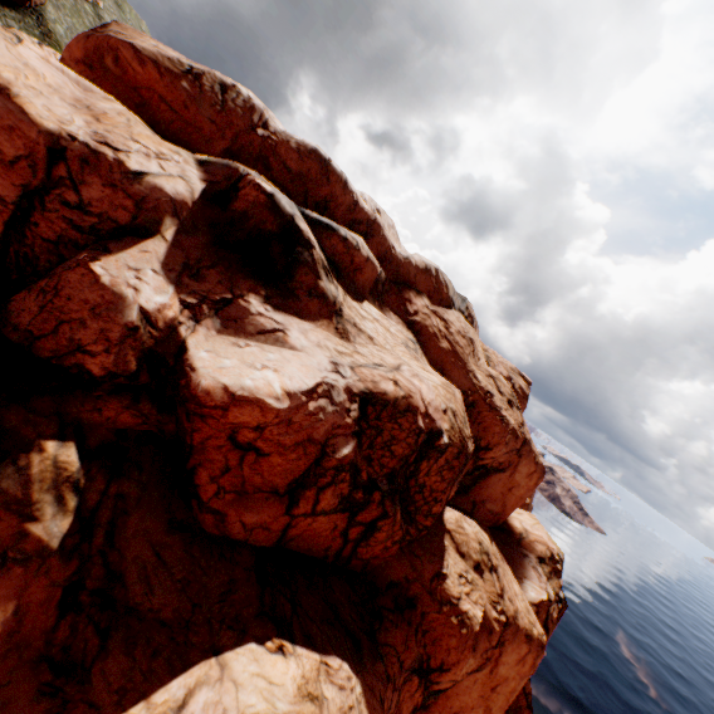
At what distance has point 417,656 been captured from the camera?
753 inches

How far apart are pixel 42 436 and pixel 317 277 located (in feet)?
46.2

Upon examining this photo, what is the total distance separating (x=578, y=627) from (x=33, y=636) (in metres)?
80.6

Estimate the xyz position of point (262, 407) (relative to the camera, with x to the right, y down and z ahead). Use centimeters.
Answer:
(-332, 179, 1386)

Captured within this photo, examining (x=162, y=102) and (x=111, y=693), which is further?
(x=162, y=102)

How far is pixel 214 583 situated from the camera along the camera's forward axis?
13133mm

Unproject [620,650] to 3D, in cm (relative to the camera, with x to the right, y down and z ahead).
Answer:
(4424, 4947, 6729)

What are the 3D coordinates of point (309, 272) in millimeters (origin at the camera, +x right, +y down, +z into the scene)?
(-2534, -4482, 21510)

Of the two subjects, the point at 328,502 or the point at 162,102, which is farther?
the point at 162,102

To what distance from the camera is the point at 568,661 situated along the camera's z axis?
2138 inches

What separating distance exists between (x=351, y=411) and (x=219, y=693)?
33.3ft

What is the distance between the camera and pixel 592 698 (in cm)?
4989

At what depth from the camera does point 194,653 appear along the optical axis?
1094cm

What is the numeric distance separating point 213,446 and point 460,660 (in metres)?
16.9

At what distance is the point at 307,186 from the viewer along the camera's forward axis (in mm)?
26386

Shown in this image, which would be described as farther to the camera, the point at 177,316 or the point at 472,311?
the point at 472,311

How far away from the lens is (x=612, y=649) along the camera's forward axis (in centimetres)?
6601

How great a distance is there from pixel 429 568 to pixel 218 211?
21509 millimetres

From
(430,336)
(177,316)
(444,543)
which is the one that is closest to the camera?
(177,316)

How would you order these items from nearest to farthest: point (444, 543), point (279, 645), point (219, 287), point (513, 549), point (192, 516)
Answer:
point (279, 645) < point (192, 516) < point (219, 287) < point (444, 543) < point (513, 549)

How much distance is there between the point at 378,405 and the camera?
18110 millimetres

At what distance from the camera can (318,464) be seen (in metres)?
15.8

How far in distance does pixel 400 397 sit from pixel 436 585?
33.7 feet
